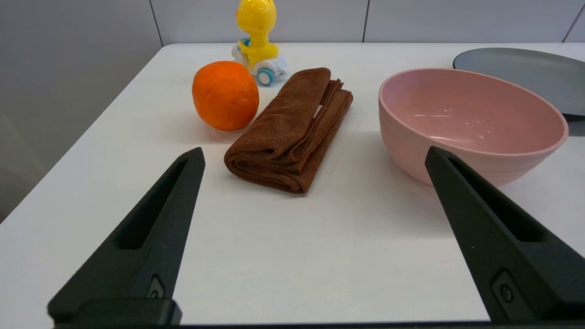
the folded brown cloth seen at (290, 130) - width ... 8.3 centimetres
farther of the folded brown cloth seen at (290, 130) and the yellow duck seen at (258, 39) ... the yellow duck
